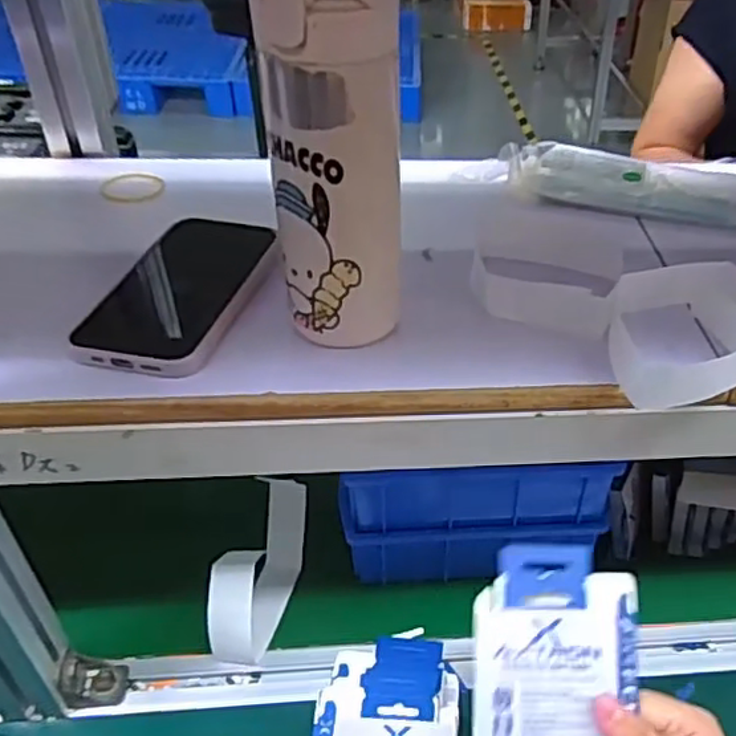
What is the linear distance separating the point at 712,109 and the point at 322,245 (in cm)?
82.3

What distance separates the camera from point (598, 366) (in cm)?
41.7

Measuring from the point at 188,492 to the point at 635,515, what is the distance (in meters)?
0.526

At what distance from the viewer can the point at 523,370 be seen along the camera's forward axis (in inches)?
16.73

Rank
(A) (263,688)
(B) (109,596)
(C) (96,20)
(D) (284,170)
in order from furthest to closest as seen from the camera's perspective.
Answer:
(B) (109,596), (C) (96,20), (A) (263,688), (D) (284,170)

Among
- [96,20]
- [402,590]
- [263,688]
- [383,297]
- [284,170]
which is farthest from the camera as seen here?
[96,20]

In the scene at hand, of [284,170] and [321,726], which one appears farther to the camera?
[321,726]

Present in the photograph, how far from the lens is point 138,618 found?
86.2 cm

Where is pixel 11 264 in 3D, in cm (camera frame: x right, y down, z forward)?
(-26.6, -7.5, 63.2)

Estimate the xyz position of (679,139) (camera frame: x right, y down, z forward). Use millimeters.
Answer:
(435, -314, 1041)

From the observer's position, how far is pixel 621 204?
0.563 m

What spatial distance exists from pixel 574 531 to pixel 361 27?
370mm

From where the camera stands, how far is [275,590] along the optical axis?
58.8cm

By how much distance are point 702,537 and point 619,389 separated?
238 millimetres

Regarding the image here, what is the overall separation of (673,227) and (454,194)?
16.7 cm

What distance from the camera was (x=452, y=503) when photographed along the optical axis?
0.528m

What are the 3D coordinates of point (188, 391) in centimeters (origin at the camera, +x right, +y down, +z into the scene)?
(-8.9, 1.4, 40.9)

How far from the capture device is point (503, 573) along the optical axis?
416mm

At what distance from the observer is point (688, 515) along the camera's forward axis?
1.836 feet

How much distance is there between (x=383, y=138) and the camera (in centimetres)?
38.3

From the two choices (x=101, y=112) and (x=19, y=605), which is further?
(x=101, y=112)

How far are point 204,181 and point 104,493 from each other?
0.364 meters
